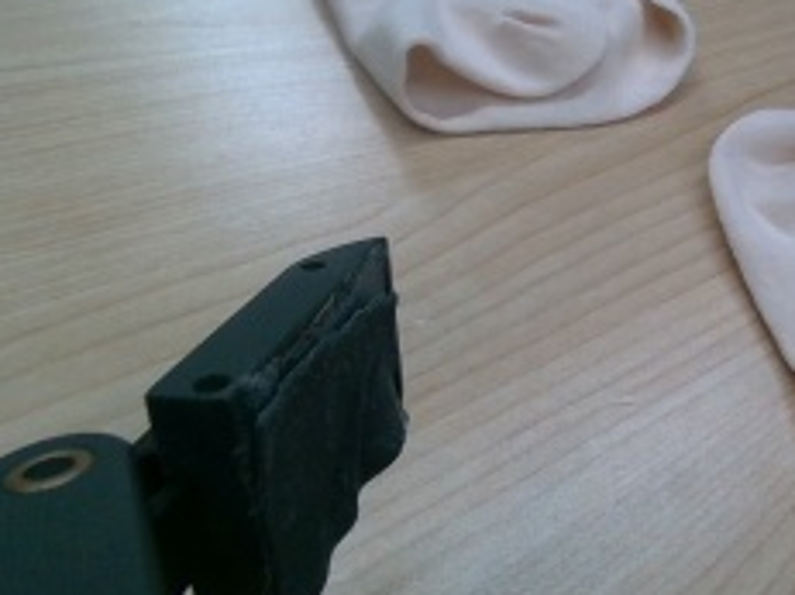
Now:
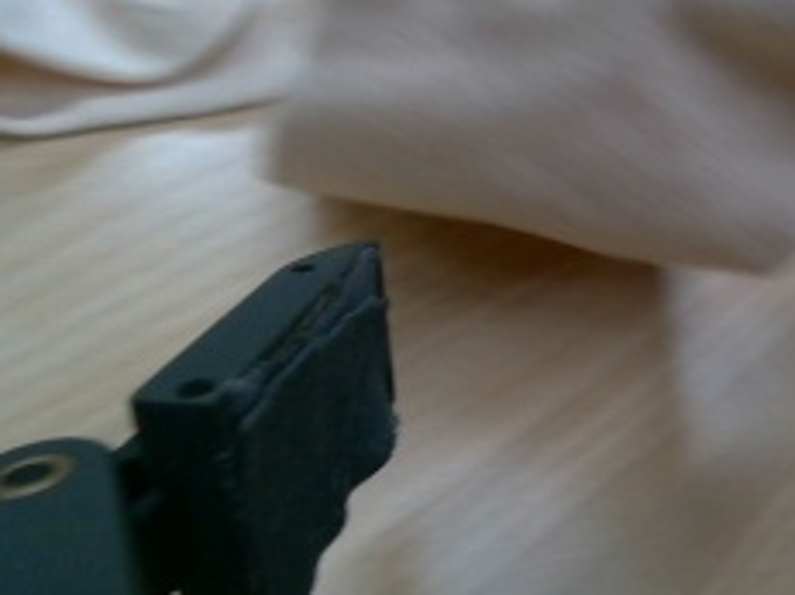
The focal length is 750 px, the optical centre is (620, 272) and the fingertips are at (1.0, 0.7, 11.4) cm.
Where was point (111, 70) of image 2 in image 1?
[507, 85]
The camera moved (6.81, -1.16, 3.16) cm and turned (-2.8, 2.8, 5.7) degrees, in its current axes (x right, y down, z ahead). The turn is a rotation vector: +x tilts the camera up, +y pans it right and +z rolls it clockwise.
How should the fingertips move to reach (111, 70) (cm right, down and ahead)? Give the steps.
Same point in image 1: (507, 85)
Lens distortion: small
Without the rotation = (507, 85) rotated by (2.8, -2.8, -5.7) degrees = (447, 58)
Shift in x = 447 - 111 = 336 px
Pixels from centre = 447 - 620 = -173 px
Depth = (focal length * move right - pixels from centre * move ahead) / shift = (750 * 6.81 - (-173) * 3.16) / 336 = (5107.5 - (-546.68)) / 336 = 5654.18 / 336 = 16.8 cm
Right of the camera = (x - centre x) * depth / focal length = (111 - 620) * 16.8 / 750 = -11.4 cm
Down from the camera = (y - centre y) * depth / focal length = (70 - 272) * 16.8 / 750 = -4.5 cm
Offset = (right, down, depth) - fingertips = (-11.4, -4.5, 16.8) - (1.0, 0.7, 11.4) = (-12.4, -5.2, 5.4) cm
Would the fingertips close on that exact spot? no
